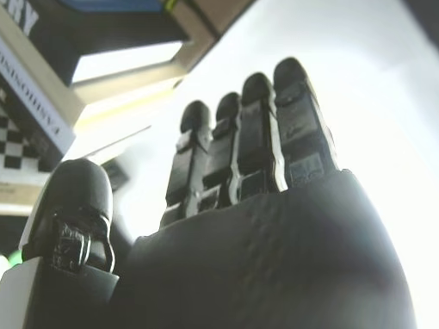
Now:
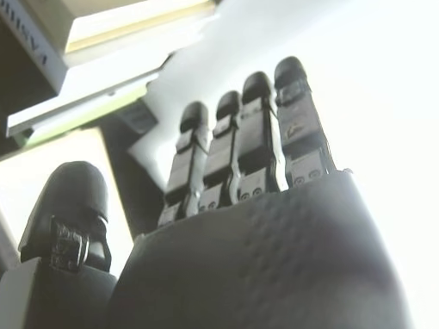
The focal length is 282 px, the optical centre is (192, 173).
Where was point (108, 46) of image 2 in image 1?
[102, 121]
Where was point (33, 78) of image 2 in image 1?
[46, 144]
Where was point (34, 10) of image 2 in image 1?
[53, 100]
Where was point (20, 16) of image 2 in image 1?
[41, 103]
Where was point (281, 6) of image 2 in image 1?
[223, 89]
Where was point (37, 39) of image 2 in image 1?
[53, 117]
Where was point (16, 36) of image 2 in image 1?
[34, 115]
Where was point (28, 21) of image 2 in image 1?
[48, 106]
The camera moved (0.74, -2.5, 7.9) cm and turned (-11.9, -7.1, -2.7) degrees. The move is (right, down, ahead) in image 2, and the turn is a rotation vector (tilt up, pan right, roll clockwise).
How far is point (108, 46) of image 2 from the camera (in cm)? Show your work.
Same point in image 1: (102, 121)
Lens distortion: small
Corrected for the turn = (102, 121) rotated by (11.9, 7.1, 2.7) degrees = (139, 56)
Shift in x = 139 - 108 = 31 px
Pixels from centre = 139 - 192 = -53 px
Depth = (focal length * move right - pixels from centre * move ahead) / shift = (282 * 0.74 - (-53) * 7.9) / 31 = (208.68 - (-418.7)) / 31 = 627.38 / 31 = 20.2 cm
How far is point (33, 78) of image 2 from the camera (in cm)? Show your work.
Same point in image 1: (46, 144)
Lens distortion: small
Corrected for the turn = (46, 144) rotated by (11.9, 7.1, 2.7) degrees = (85, 80)
Shift in x = 85 - 33 = 52 px
Pixels from centre = 85 - 192 = -107 px
Depth = (focal length * move right - pixels from centre * move ahead) / shift = (282 * 0.74 - (-107) * 7.9) / 52 = (208.68 - (-845.3)) / 52 = 1053.98 / 52 = 20.3 cm
